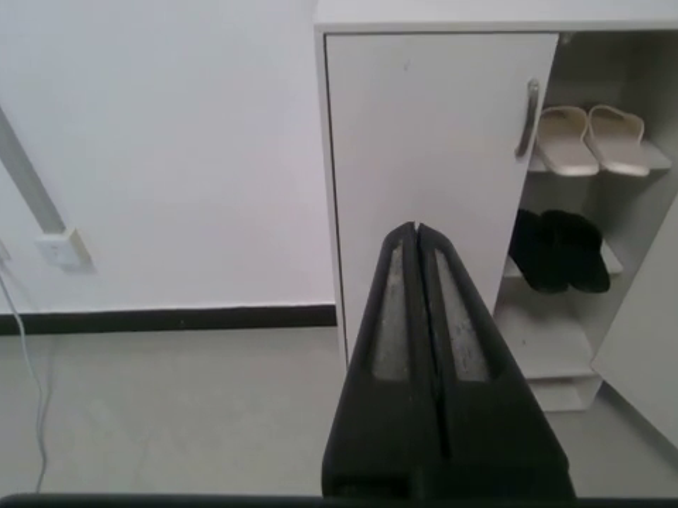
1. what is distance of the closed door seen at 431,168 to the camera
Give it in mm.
547 mm
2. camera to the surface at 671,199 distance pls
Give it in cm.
62.3 cm
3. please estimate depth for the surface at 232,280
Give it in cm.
103.8 cm
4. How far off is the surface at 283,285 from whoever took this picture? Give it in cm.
104.8 cm
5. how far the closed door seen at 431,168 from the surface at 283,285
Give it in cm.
57.9 cm
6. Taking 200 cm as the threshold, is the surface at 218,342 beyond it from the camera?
No
